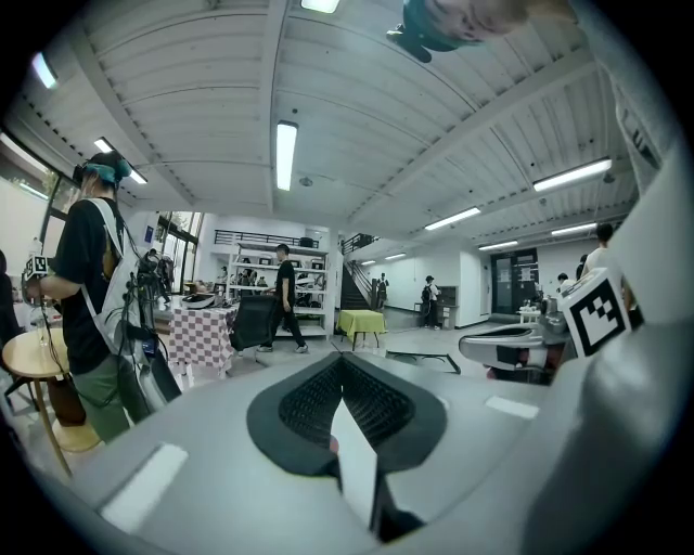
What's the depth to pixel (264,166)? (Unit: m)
Pixel (264,166) sits about 1.881 m away.

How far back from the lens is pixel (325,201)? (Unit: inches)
It's 128.2 in away.

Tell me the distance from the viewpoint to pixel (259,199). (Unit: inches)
Roughly 123.8 in.

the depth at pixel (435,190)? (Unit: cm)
Its depth is about 250.9 cm.

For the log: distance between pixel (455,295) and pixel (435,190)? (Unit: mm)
Straight line: 3312 mm.

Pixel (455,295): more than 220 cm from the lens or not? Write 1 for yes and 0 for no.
1

